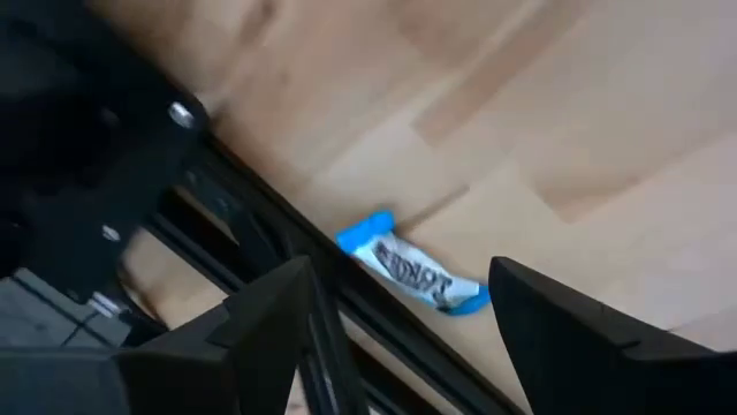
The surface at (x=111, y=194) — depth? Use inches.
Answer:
Estimated at 8.0 inches.
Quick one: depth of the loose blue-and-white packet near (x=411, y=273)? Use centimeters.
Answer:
The loose blue-and-white packet near (x=411, y=273) sits about 20.2 centimeters away.
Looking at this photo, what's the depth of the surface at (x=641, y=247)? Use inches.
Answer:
Roughly 7.0 inches.
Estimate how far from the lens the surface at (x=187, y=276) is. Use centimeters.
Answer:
Roughly 26.5 centimeters.
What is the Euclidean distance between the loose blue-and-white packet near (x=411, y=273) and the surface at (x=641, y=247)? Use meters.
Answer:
That's roughly 0.113 meters.
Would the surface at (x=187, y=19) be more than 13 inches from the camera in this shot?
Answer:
No.
